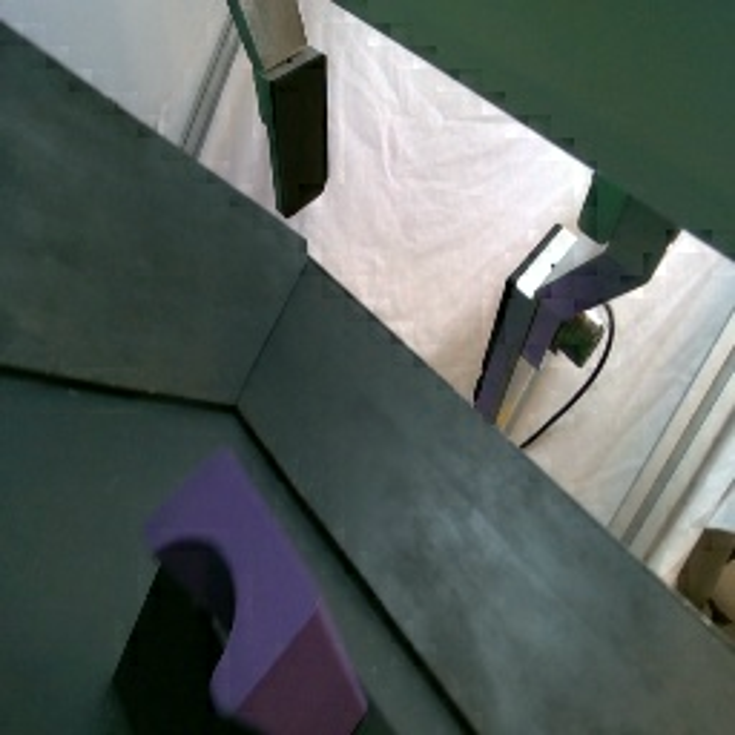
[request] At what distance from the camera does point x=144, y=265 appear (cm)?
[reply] roughly 42.8 cm
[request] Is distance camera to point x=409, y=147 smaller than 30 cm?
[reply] no
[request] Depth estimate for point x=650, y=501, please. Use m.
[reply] roughly 0.467 m
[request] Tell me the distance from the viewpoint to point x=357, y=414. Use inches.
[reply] roughly 19.8 in
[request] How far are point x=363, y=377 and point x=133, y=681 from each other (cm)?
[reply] roughly 35.6 cm
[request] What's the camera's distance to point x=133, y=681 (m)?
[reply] roughly 0.211 m
